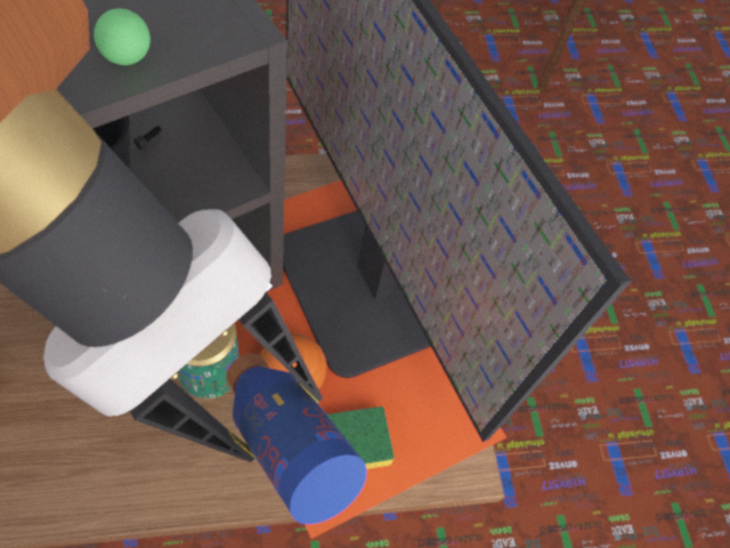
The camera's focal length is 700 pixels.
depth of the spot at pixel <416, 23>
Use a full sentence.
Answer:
The photo places the spot at pixel <416, 23> at a depth of 0.546 m.
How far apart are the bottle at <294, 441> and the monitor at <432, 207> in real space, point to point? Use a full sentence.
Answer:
Measured in 3D, the distance from the bottle at <294, 441> to the monitor at <432, 207> is 0.286 m.
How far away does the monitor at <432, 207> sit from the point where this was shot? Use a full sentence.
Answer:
In this image, the depth of the monitor at <432, 207> is roughly 0.628 m.
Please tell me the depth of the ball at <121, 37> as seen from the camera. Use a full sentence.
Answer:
The ball at <121, 37> sits 0.501 m from the camera.
